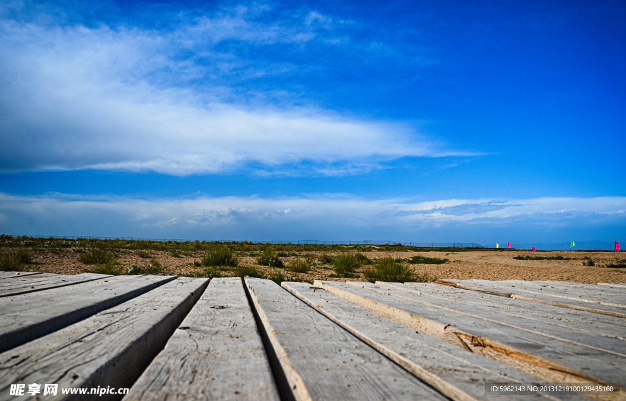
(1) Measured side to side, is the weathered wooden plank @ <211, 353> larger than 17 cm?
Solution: Nope.
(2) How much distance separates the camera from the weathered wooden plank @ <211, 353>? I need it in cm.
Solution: 54.3 cm.
